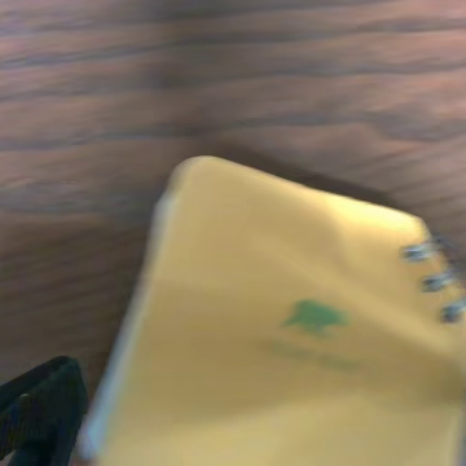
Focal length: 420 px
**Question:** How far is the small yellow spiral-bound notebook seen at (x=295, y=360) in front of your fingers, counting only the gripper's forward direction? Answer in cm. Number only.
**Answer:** 1.1

